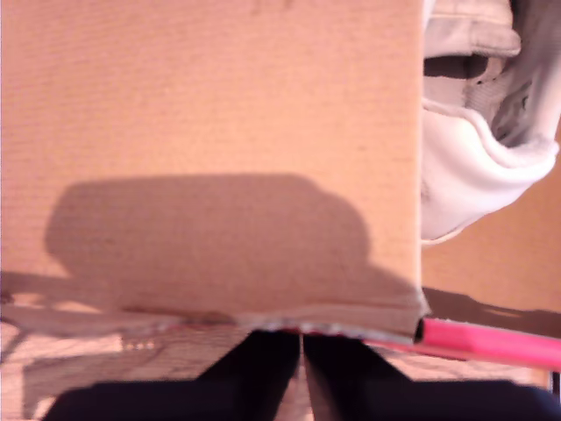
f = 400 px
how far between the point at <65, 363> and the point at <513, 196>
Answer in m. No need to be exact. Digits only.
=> 0.21
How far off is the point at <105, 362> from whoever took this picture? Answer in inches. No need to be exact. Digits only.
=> 7
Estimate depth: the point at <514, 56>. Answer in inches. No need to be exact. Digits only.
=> 8
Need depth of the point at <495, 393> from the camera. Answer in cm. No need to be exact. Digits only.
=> 5
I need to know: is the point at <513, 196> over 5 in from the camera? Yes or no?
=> yes
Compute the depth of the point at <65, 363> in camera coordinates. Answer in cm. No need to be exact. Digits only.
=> 18
